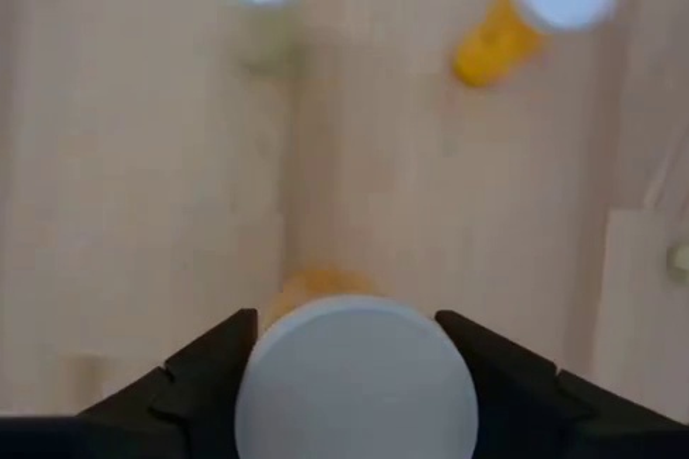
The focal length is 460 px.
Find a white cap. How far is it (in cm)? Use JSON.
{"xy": [357, 427], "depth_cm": 7.3}
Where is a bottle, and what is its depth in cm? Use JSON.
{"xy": [523, 21], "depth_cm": 13.7}
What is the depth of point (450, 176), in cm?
19.5
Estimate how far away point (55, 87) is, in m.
0.181
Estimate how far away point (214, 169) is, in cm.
18.7
